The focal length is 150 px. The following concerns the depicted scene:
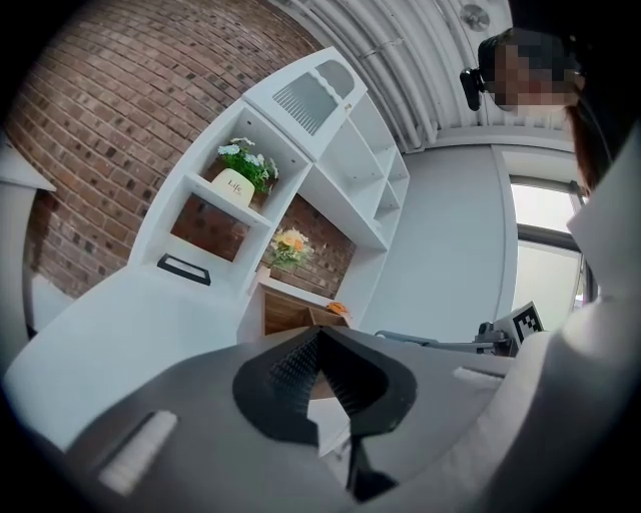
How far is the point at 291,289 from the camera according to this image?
2.533 ft

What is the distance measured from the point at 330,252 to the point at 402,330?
2.503ft

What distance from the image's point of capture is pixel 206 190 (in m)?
0.31

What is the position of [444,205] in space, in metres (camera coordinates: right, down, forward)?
(1.071, -0.404, 1.054)

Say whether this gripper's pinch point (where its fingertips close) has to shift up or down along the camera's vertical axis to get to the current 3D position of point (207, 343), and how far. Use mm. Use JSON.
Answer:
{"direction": "down", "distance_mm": 91}

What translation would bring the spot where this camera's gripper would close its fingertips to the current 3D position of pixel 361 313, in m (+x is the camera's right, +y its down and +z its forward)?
(0.238, 0.308, 0.738)

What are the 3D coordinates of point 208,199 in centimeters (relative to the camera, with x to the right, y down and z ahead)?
(-37.8, -18.0, 43.2)

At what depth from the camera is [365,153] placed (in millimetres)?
671

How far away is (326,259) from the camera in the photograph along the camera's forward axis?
1016 mm

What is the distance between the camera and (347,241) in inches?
44.55

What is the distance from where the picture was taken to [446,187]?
108.8 centimetres

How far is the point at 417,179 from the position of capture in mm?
1331

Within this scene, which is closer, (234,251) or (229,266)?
(229,266)

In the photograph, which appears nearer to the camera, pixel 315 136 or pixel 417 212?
pixel 315 136

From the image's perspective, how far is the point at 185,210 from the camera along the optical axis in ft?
1.54

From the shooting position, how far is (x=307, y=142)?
414 millimetres

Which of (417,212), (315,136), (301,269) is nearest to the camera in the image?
(315,136)

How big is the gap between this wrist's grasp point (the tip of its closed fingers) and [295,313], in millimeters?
177

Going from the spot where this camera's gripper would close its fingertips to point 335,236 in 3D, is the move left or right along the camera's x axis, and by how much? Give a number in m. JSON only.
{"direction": "right", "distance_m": 0.098}

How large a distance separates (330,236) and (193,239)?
2.517 feet

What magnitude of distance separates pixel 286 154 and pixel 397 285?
1127 mm

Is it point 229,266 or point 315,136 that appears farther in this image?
point 229,266

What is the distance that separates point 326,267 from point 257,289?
0.79 meters

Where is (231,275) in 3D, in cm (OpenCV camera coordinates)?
(-30.9, 7.9, 48.5)

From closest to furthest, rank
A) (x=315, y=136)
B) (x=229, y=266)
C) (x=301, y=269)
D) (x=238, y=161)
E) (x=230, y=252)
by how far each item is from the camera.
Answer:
(x=238, y=161) → (x=315, y=136) → (x=229, y=266) → (x=230, y=252) → (x=301, y=269)

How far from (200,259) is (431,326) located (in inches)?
51.62

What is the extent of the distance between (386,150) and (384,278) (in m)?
0.96
